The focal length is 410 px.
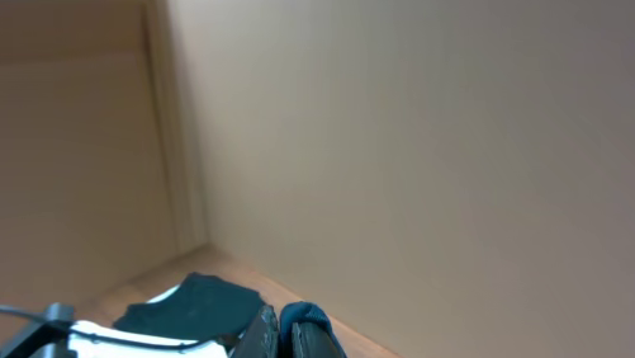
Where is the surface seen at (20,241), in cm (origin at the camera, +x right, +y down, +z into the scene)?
(-66.5, 14.1, 87.7)

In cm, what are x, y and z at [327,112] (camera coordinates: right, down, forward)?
(1.8, -12.6, 77.8)

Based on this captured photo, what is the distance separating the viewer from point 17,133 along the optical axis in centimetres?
81.9

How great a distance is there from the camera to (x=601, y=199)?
1.748 ft

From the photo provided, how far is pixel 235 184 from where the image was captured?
1.076 meters

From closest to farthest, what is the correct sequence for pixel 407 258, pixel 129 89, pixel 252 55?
pixel 407 258, pixel 252 55, pixel 129 89

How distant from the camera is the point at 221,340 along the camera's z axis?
0.497 meters

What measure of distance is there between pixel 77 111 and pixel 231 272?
0.580 metres

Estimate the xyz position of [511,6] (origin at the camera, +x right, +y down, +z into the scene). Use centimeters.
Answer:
(23.9, -21.3, 51.9)

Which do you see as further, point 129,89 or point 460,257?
point 129,89

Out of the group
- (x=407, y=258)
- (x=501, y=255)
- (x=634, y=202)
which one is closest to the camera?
(x=634, y=202)

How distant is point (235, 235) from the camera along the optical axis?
1.173 metres

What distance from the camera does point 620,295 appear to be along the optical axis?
56.1 cm

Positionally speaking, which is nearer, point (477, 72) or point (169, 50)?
point (477, 72)

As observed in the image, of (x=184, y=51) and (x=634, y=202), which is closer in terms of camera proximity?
(x=634, y=202)

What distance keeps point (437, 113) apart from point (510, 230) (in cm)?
20.4

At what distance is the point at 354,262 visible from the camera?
34.76 inches

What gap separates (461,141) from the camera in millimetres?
625

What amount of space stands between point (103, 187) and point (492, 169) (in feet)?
2.879

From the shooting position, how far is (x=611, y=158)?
1.671 feet

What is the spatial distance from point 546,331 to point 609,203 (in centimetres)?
23.7

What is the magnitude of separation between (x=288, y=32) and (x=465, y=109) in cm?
36.0

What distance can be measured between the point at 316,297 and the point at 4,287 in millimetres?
715
